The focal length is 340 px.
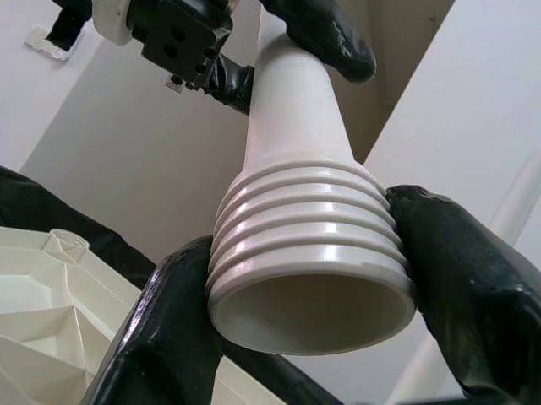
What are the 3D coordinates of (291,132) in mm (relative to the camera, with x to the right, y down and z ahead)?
(6, -18, 93)

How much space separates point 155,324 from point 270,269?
0.023 meters

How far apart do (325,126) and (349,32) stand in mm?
58

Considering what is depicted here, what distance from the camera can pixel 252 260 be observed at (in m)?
0.064

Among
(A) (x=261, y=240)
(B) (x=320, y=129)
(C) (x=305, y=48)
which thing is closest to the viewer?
(A) (x=261, y=240)

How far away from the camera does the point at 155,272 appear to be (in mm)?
76

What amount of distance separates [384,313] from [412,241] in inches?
0.74

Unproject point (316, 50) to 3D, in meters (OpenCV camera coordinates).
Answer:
(0.018, -0.057, 0.131)

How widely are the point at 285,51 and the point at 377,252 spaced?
99 millimetres

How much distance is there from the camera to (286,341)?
0.083 meters

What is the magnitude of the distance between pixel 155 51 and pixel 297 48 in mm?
63

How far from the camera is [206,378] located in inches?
2.79

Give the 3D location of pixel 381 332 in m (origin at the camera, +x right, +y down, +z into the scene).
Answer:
(0.025, 0.031, 0.078)

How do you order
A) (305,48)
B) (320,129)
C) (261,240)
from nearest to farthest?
(261,240), (320,129), (305,48)

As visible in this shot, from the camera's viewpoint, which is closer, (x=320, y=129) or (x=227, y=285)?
(x=227, y=285)

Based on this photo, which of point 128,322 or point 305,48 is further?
point 305,48

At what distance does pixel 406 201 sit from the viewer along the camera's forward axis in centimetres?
7.9

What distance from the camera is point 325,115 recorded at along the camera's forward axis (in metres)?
0.100

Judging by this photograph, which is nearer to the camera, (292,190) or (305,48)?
(292,190)

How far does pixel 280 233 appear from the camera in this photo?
64 mm

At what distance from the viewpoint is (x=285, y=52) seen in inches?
5.26

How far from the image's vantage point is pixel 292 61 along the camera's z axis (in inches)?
4.98
